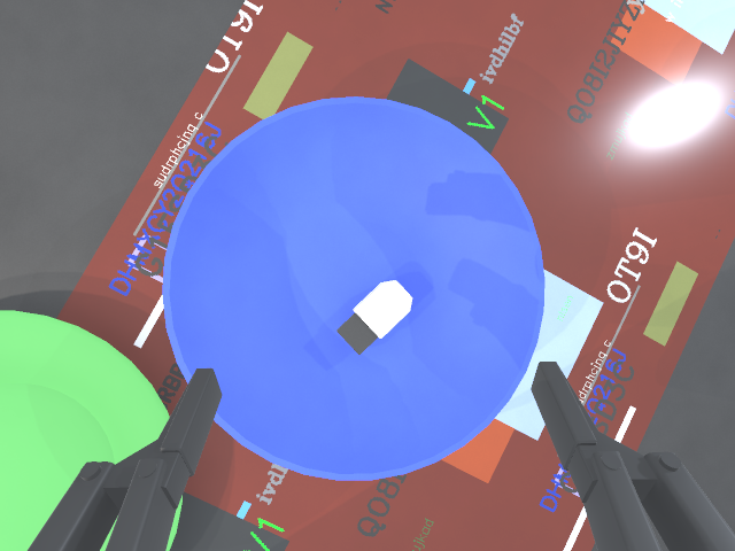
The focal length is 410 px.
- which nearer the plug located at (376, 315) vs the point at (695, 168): The plug located at (376, 315)
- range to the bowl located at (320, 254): 8.9 inches
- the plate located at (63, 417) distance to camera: 8.2 inches
